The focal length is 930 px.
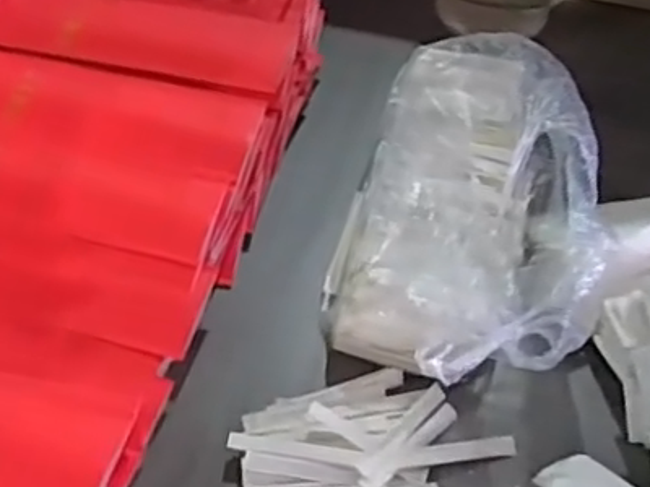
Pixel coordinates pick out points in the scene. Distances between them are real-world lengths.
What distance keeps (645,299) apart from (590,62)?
0.371m

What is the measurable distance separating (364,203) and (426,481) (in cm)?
21.5

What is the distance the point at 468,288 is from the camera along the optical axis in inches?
24.39

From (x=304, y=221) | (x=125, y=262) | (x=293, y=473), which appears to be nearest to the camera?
(x=293, y=473)

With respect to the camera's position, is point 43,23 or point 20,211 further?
point 43,23

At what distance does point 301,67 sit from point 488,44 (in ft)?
0.560

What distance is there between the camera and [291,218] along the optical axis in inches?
31.10

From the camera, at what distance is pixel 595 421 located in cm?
64.6

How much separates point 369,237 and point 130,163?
19.0 cm

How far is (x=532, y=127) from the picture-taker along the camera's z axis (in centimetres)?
66.7

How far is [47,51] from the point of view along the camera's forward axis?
76.1 cm

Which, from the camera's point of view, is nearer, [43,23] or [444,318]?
[444,318]

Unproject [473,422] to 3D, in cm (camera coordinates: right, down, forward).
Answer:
(10.5, 12.7, 65.3)

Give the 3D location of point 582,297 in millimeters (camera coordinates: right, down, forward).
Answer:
(157, 33, 559)

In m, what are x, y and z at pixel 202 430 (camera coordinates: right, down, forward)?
(-0.084, 0.128, 0.638)

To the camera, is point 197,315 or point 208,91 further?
point 208,91

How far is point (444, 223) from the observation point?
66.3 centimetres

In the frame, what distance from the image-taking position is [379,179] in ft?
2.341

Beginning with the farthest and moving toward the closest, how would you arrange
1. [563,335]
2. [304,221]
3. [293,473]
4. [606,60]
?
[606,60]
[304,221]
[293,473]
[563,335]

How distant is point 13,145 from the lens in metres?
0.724

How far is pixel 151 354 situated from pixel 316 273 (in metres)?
0.150

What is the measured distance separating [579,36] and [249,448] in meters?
0.580

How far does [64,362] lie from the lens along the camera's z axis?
0.651 metres
